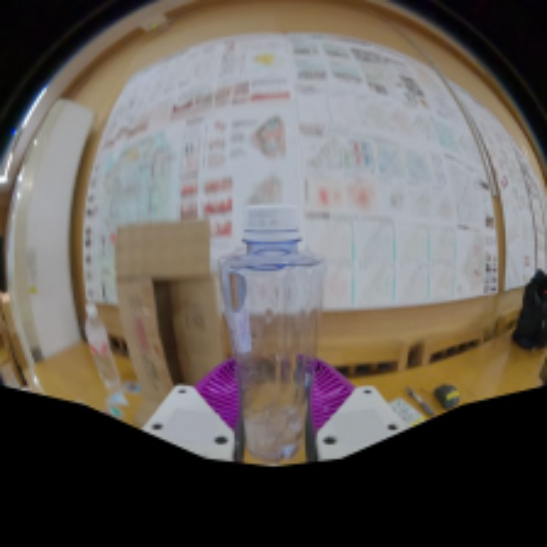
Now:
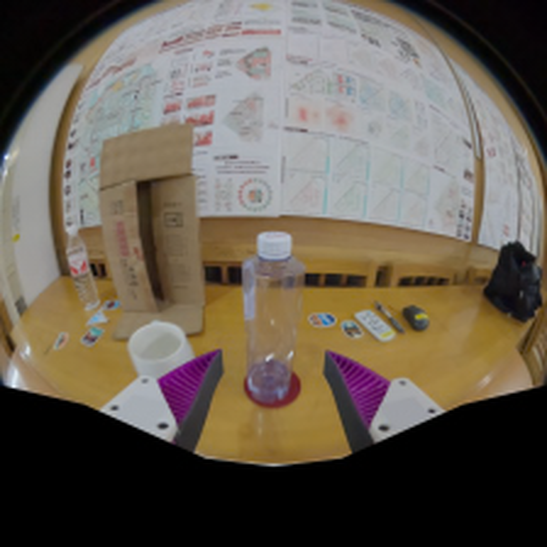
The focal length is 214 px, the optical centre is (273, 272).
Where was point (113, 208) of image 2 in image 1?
[131, 303]
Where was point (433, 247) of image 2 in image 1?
[463, 313]
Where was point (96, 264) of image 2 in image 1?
[118, 338]
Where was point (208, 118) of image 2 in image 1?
[227, 205]
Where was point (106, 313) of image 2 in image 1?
[126, 396]
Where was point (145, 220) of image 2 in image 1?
[165, 317]
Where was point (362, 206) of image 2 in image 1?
[391, 290]
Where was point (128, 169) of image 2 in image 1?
[144, 264]
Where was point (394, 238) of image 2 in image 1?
[424, 315]
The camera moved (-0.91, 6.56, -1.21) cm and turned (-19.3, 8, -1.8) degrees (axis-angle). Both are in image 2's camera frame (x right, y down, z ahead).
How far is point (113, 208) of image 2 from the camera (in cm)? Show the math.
Same point in image 1: (131, 303)
Lens distortion: too large to triangulate
Estimated depth ~ 32.1 cm
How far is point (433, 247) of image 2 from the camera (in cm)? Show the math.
Same point in image 1: (463, 313)
Lens distortion: too large to triangulate
Estimated depth ~ 62.5 cm
